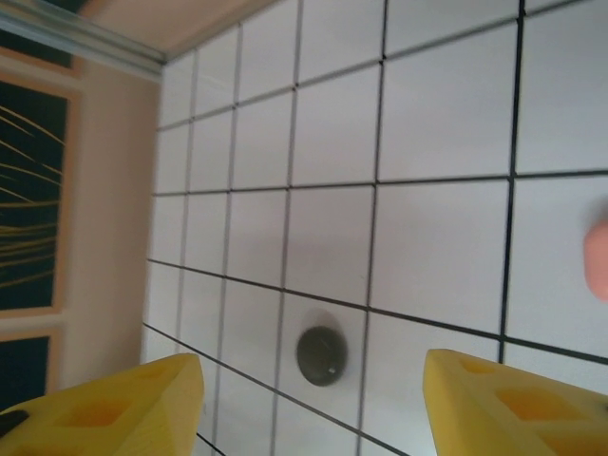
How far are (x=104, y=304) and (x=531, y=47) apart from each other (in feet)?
2.062

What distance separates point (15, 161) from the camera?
51.0 centimetres

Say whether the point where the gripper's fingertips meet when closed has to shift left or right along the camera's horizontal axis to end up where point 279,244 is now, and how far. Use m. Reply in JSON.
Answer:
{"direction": "left", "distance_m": 0.026}

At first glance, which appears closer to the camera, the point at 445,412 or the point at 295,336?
the point at 445,412

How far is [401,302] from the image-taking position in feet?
0.917

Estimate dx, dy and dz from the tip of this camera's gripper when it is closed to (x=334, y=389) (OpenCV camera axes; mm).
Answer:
(24, 99, 226)

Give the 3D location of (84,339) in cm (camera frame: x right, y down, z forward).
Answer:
(-34.1, 16.7, 57.7)

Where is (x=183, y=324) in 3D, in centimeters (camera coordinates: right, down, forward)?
(-15.9, 12.3, 49.7)

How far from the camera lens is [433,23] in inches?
10.69

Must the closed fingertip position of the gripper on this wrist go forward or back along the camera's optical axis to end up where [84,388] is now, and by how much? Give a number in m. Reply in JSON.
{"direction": "back", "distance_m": 0.022}

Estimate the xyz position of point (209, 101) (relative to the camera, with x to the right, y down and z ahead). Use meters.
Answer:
(-0.121, -0.168, 0.479)

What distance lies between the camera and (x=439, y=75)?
26.7 centimetres

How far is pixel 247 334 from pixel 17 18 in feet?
1.680

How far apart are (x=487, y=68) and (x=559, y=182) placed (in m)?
0.088

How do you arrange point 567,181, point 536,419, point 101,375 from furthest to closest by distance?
1. point 101,375
2. point 567,181
3. point 536,419

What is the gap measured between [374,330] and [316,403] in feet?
0.309

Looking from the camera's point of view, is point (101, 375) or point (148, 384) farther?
point (101, 375)

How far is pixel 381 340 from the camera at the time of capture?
0.290 metres

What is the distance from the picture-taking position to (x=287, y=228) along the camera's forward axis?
368 millimetres

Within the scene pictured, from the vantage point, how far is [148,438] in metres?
0.065

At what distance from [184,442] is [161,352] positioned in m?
0.507

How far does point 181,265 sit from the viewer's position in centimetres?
50.8

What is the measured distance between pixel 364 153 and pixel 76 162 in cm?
46.7

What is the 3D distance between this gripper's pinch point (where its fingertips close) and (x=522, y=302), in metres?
0.184

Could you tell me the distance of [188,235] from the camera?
50.0 cm

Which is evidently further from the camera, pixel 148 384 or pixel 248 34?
pixel 248 34

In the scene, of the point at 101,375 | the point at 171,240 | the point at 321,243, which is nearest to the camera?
the point at 321,243
